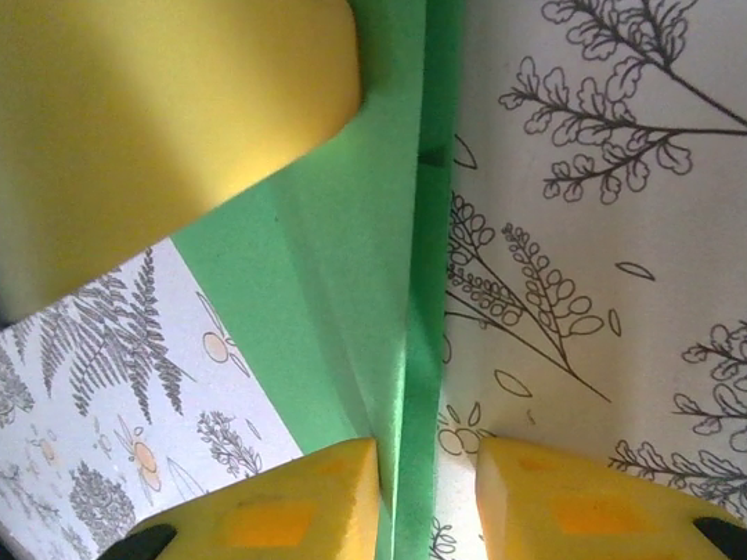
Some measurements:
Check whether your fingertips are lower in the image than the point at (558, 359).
Yes
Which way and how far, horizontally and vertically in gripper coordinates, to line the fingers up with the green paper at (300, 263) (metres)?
Left 0.024m / up 0.029m
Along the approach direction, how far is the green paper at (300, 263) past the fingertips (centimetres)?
2.0cm
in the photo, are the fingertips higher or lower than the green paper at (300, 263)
Lower
